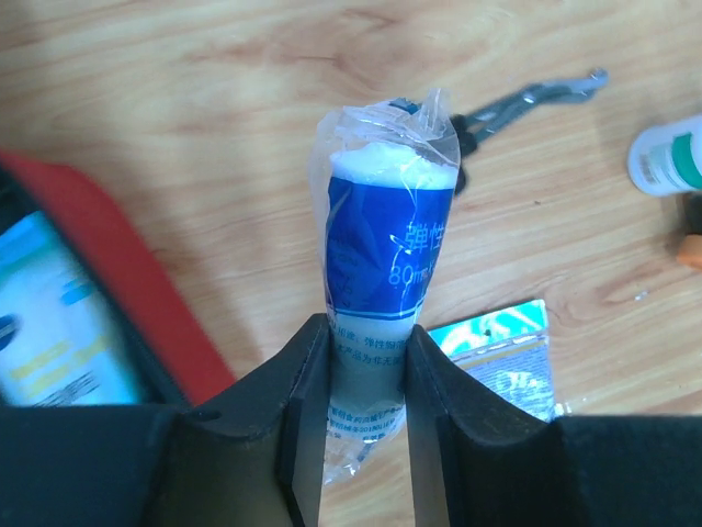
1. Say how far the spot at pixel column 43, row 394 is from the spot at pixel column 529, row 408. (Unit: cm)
28.6 centimetres
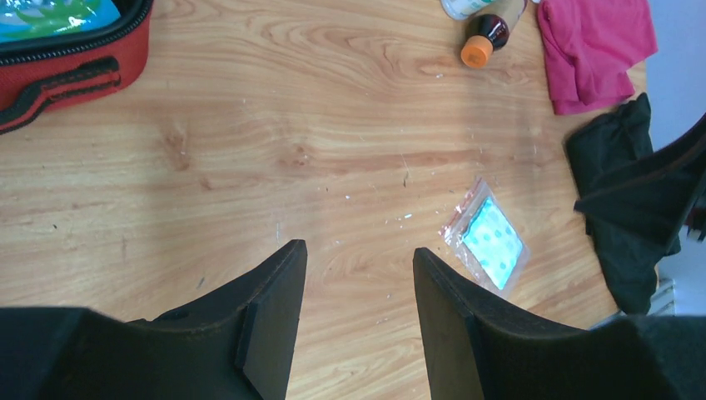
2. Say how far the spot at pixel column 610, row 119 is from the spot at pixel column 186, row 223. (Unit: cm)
60.6 centimetres
